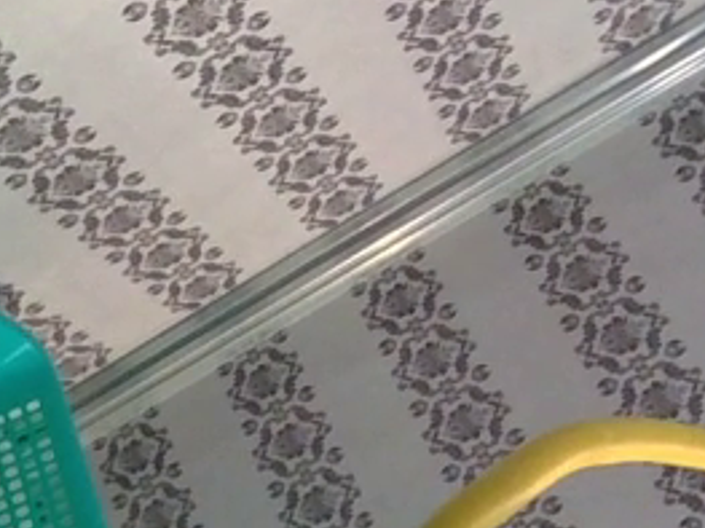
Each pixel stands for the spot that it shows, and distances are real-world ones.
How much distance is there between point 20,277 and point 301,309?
9.23 inches

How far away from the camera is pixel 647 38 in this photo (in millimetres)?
850

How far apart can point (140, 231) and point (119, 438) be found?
219mm

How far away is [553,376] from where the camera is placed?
800 millimetres

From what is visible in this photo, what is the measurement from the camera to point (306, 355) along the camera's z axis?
34.72 inches

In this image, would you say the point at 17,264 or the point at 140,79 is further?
the point at 17,264

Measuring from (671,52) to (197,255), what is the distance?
0.401 meters

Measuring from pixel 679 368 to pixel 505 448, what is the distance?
0.140 m

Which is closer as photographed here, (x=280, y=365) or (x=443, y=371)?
(x=443, y=371)

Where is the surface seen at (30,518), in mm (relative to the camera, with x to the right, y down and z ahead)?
(-218, 172, 697)

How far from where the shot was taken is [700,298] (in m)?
0.783

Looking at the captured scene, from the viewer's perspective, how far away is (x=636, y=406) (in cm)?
76.9

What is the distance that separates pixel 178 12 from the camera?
65.3cm

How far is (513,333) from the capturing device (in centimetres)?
82.5

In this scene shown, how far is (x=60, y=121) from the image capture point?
26.82 inches

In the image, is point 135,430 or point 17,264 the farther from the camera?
point 135,430

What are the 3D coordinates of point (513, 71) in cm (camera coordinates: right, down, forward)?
(12.1, -14.4, 81.9)
